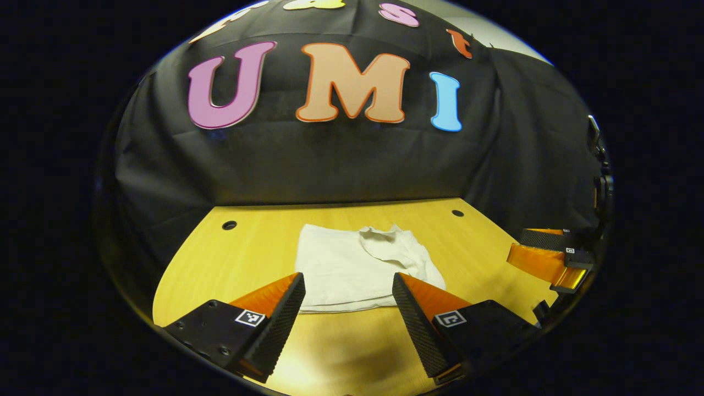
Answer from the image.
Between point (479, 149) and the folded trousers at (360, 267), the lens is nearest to the folded trousers at (360, 267).
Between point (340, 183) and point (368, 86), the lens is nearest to point (368, 86).
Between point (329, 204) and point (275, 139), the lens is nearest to point (275, 139).
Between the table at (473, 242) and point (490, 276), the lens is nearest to point (490, 276).
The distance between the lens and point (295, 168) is 50.2 cm.
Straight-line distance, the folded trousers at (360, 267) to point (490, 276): 33.7 cm.
